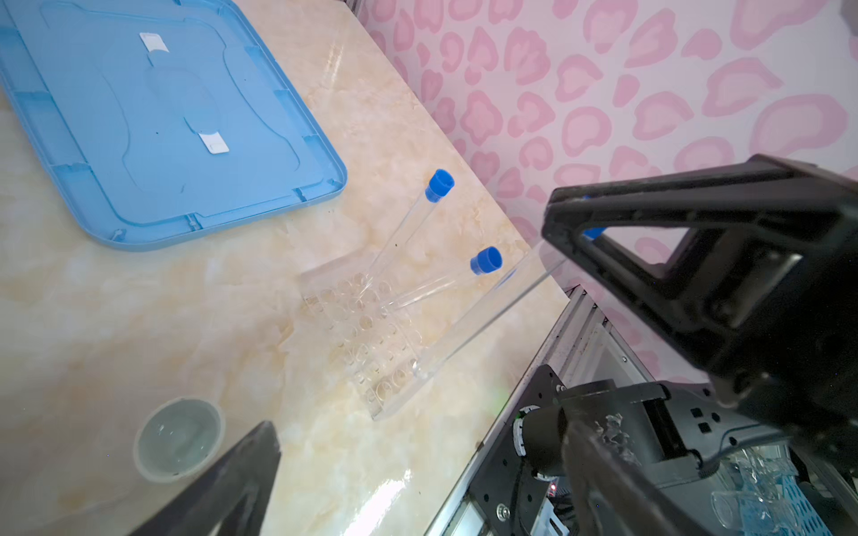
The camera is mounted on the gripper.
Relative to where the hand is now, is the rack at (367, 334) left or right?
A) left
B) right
A)
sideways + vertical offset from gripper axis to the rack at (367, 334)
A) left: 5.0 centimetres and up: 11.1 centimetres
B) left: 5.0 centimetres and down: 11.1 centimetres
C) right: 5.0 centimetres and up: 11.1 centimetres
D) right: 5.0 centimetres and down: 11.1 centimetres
B)
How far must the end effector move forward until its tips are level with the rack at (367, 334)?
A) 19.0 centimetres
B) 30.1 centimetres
A)
